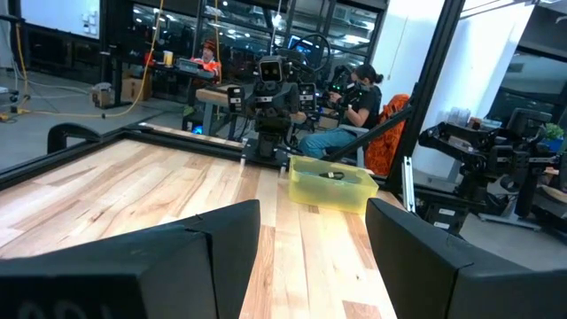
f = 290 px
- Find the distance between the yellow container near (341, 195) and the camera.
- 60.5 centimeters
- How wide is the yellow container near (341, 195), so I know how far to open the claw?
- 18.6 centimeters
